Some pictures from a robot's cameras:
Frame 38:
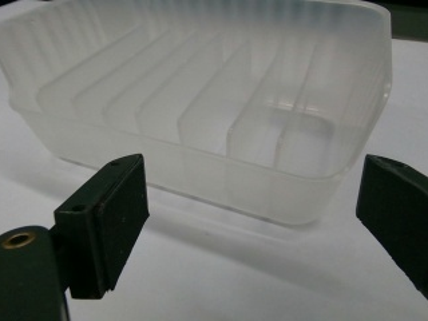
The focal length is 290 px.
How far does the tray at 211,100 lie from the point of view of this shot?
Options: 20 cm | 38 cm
20 cm
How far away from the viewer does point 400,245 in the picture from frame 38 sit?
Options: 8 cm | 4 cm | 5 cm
8 cm
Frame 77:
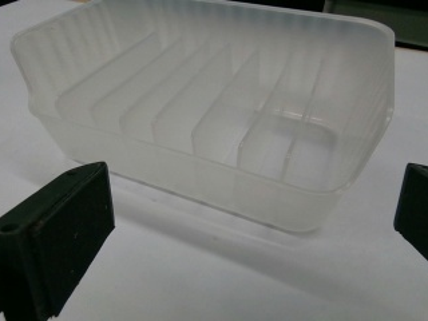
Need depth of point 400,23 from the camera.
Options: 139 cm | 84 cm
139 cm
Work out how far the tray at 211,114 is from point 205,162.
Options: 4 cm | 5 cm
4 cm
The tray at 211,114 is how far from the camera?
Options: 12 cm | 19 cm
19 cm
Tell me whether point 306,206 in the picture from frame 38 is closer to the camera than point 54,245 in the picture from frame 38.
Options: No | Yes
No
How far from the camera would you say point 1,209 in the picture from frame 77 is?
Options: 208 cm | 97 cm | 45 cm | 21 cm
21 cm
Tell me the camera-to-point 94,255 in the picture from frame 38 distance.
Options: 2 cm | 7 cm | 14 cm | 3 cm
7 cm
